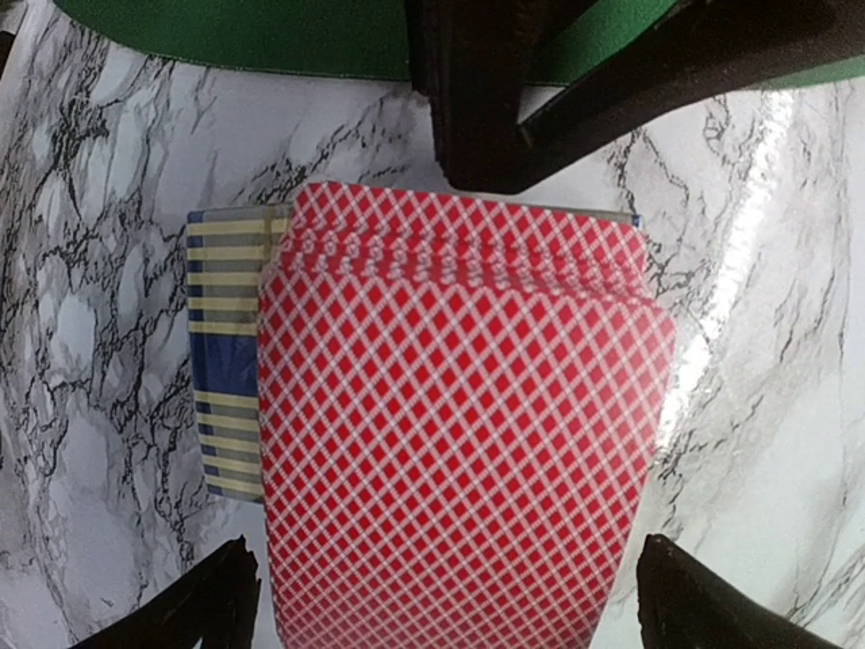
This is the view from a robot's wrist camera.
Input: For a student exercise: find the displacement, in the gripper frame, from the fingertips to the blue-and-yellow striped card box at [230, 242]. (Unit: centimeters) A rough figure will do. Don't use digits.
Output: left by four centimetres, up by seven centimetres and forward by two centimetres
Input: the move, not forward, that aims the claw at the green felt at [295, 37] (centimeters)? A rough figure will do. Don't use digits.
Output: left by four centimetres and up by eleven centimetres
Input: After a 3.8 centimetres push forward along its pointing axis, is the end effector still shy of the green felt at [295, 37]? Return a boolean.
Output: true
